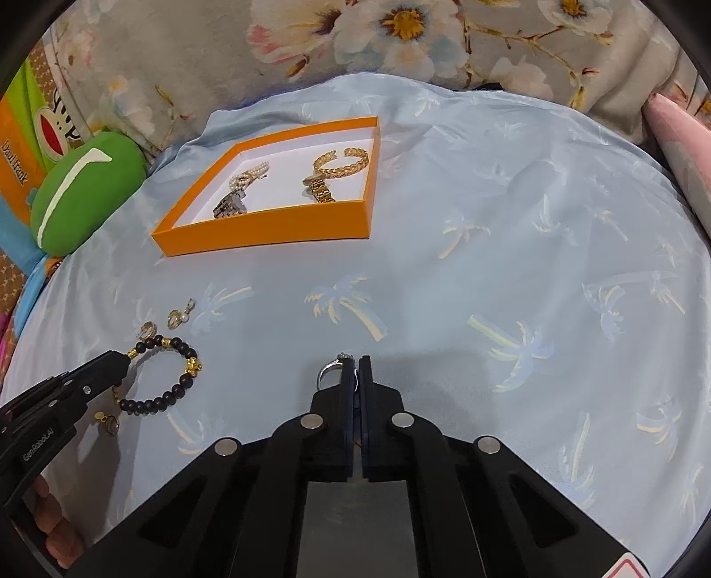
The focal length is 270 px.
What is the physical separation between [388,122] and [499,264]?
261 millimetres

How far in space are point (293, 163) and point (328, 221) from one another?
0.170 meters

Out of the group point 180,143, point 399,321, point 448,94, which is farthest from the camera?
point 180,143

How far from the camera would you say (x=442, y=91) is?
315mm

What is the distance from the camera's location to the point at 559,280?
14.2cm

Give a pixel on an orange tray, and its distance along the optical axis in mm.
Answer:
(267, 234), 195 mm

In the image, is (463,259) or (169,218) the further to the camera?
(169,218)

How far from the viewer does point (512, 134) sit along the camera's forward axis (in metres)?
0.251

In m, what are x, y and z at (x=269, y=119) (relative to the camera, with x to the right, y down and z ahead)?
(-0.138, -0.283, 0.352)

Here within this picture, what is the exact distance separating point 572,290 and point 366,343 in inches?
5.33

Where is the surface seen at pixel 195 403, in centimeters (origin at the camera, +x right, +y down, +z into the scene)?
(-9.1, 5.9, 12.9)

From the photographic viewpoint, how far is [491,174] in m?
0.220

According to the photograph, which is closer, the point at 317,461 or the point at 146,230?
the point at 317,461

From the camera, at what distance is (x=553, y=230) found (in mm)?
170

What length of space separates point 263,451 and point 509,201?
232 millimetres

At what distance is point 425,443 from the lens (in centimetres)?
6.9

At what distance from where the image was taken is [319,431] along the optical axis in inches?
2.97

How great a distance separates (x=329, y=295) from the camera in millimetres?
163

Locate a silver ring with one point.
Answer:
[331,367]
